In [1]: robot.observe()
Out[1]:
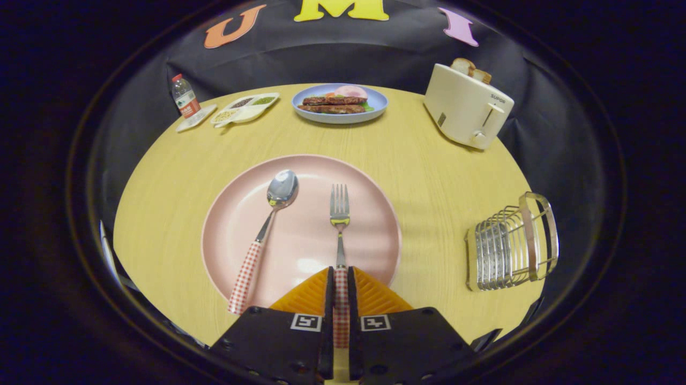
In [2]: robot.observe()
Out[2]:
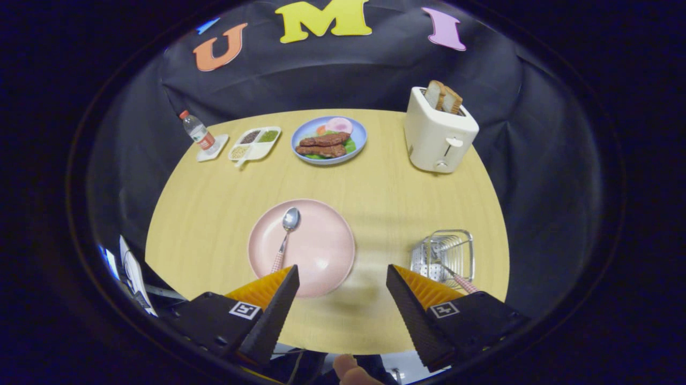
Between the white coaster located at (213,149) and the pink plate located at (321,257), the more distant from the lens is the white coaster.
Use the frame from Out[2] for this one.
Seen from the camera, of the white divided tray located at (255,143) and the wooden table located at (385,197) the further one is the white divided tray.
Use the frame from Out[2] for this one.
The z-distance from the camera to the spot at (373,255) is 29.1 centimetres.
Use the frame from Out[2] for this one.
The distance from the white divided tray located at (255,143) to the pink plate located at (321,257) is 41.5 centimetres.
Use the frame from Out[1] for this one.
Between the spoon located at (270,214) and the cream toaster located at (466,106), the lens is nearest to the spoon.
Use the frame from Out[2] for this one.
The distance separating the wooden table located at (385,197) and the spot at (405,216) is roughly 6.1 centimetres.
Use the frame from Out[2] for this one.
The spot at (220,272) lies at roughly 26.0 centimetres from the camera.
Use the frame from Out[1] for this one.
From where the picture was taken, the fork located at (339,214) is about 18.0 centimetres away.
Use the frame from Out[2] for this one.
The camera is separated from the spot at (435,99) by 29.0 centimetres.
